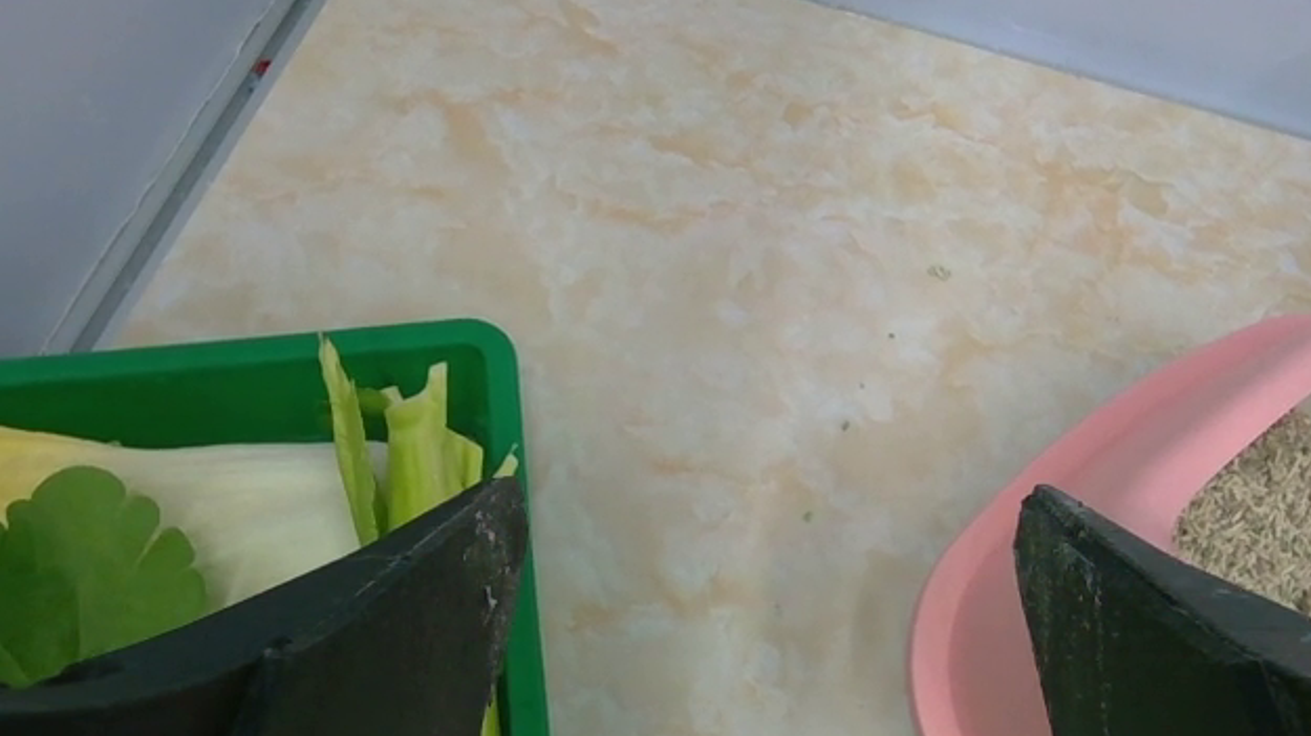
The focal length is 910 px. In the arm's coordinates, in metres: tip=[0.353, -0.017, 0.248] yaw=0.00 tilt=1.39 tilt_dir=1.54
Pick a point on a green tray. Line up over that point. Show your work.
Green tray: at (225, 391)
Spot straight below the gripper: (666, 731)
Gap right in the picture ≈ -0.170 m
Gap up in the picture ≈ 0.105 m
Picture right, in the arm's axes = (cos(yaw), sin(yaw)) = (cos(0.00), sin(0.00)) = (1.000, 0.000)
Picture up, in the arm's axes = (-sin(yaw), cos(yaw)) = (0.000, 1.000)
Move = gap right × picture right + gap up × picture up = -0.170 × (1.000, 0.000) + 0.105 × (0.000, 1.000) = (-0.170, 0.105) m
Target = tip + move = (0.353, -0.017) + (-0.170, 0.105) = (0.183, 0.088) m
Distance to move = √((-0.170)² + 0.105²) = 0.200 m
Lined up already (within 0.02 m)? 0.200 ≥ 0.02, so no
